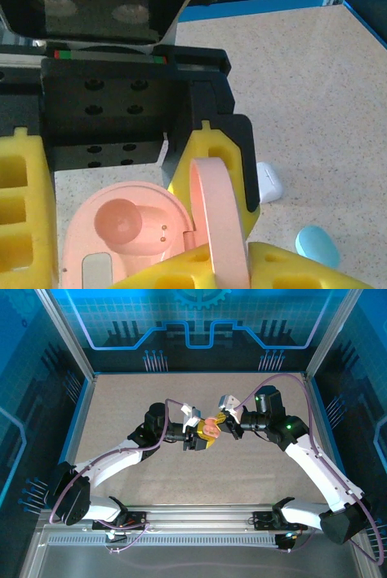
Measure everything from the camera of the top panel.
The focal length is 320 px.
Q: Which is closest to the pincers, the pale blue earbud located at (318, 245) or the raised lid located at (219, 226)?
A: the raised lid
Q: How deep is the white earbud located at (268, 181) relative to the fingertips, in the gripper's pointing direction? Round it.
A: ~30 centimetres
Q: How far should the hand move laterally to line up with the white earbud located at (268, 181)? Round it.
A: right: 5 centimetres
